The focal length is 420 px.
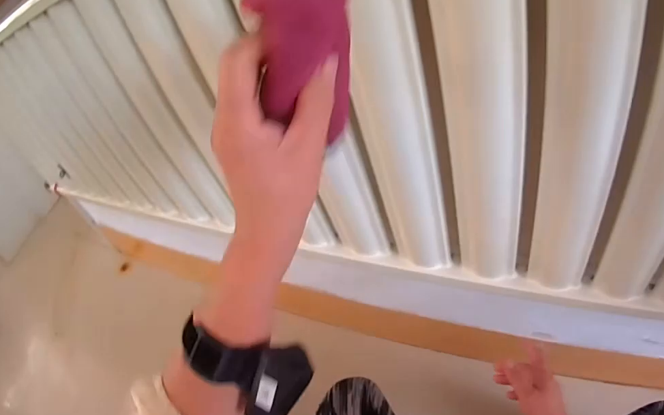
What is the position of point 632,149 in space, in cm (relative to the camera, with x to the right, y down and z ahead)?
(24.9, -5.1, 28.4)

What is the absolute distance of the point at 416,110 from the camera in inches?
14.09

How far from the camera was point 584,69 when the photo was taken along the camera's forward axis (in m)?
0.254

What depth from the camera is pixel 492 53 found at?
0.925ft

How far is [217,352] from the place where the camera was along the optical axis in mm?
270

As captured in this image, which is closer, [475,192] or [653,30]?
[653,30]

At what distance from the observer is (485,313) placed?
32.21 inches

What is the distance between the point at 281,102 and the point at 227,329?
152 mm

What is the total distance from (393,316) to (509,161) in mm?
540

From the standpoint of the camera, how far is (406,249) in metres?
0.544

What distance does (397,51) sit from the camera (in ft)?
1.043

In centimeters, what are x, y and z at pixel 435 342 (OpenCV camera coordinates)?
(21.1, 28.3, 82.9)

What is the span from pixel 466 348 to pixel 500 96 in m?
0.639

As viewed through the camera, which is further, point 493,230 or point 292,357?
point 493,230

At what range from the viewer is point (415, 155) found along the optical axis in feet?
1.324

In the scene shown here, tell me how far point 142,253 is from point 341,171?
1.299m

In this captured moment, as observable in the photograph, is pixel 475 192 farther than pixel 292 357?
Yes

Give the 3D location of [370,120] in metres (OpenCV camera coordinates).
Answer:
(0.036, -0.082, 0.391)

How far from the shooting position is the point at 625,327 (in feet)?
1.993

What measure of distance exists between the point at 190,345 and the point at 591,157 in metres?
0.351

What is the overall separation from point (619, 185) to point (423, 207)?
0.215 m
